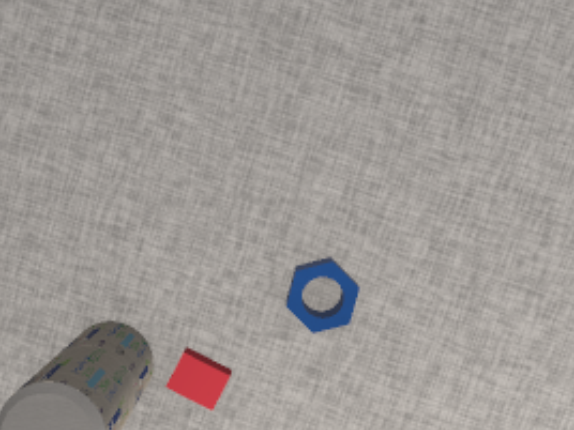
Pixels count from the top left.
Measured from the camera, the spot at x=279, y=381 sits behind the can at x=73, y=407 by 13.6 centimeters.
The nut at x=330, y=315 sits 45.2 centimeters from the camera.
Along the camera's viewing axis, the block at x=200, y=379 is 45.9 centimeters out.
A string stretched from the nut at x=330, y=315 to the block at x=200, y=379 would measure 8.9 centimeters.
The range from the camera to the spot at x=234, y=56 is 45.7 centimeters.
The spot at x=255, y=208 sits 46.4 centimeters from the camera.
distance from the spot at x=435, y=182 to the can at x=73, y=407 is roughly 24.8 centimeters
